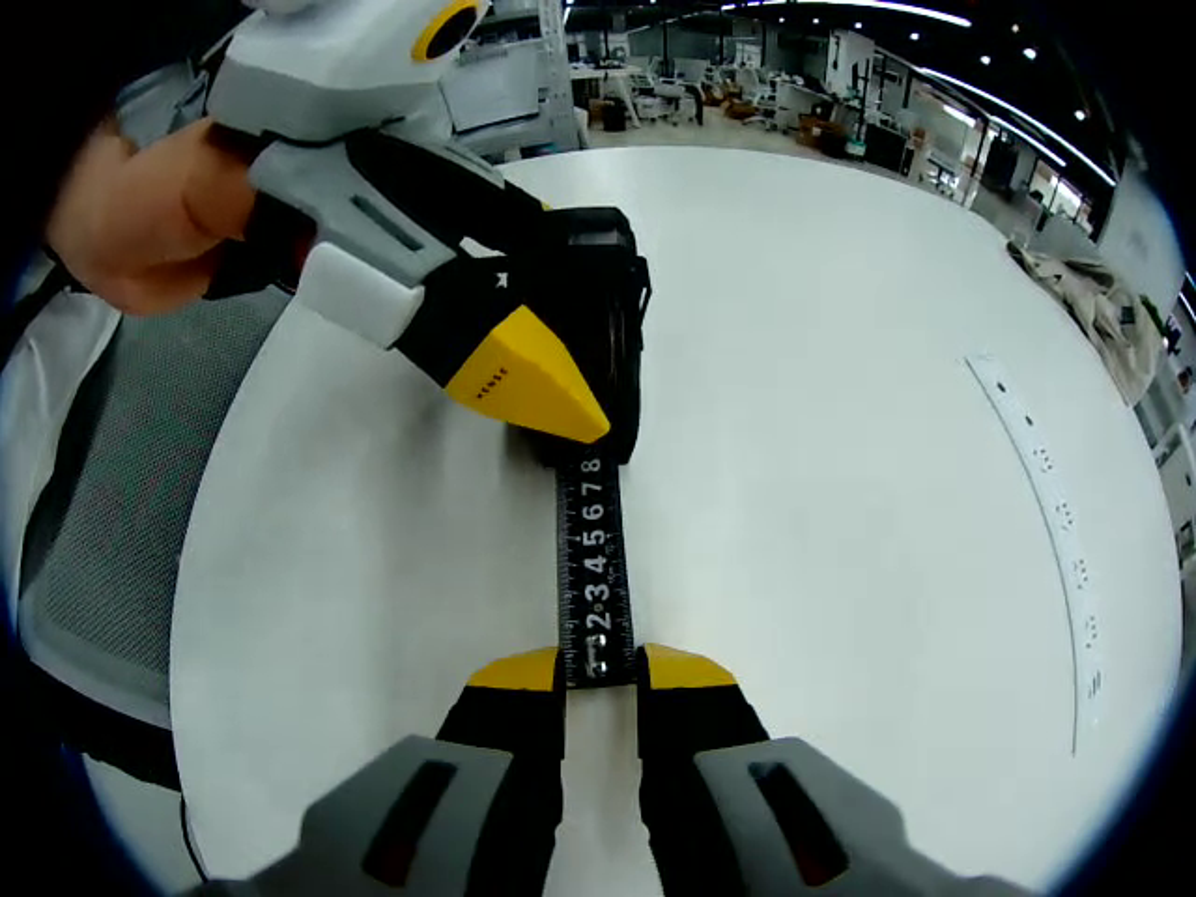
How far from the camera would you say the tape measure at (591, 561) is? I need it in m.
~0.126 m
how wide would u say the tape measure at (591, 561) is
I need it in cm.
~2.1 cm
